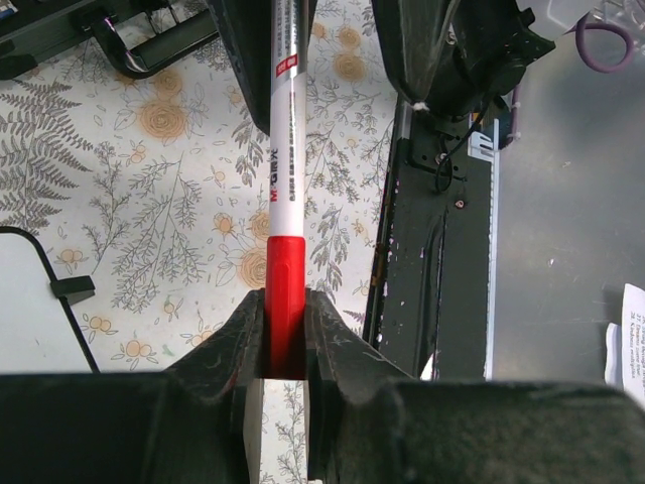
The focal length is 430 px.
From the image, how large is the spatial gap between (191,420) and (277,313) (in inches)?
2.82

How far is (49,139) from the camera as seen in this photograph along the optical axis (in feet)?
1.199

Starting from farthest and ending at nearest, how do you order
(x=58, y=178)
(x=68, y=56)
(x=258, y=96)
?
(x=68, y=56) > (x=58, y=178) > (x=258, y=96)

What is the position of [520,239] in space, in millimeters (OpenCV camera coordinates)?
(226, -3, 510)

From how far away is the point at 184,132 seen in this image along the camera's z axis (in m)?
0.410

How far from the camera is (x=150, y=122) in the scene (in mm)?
401

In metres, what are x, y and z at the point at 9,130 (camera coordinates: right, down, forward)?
(-0.271, -0.096, 0.356)

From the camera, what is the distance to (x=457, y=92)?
471 millimetres

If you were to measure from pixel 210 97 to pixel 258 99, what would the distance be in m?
0.330

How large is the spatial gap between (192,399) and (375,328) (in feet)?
1.288

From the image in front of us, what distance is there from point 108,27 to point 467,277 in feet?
1.385

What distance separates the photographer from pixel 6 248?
28.9cm

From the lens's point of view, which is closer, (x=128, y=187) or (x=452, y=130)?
(x=128, y=187)

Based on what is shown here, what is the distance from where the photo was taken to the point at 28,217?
0.343 meters

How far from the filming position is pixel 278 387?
0.375 metres

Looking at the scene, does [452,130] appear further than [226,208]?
Yes

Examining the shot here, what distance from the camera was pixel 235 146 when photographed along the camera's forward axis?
424mm
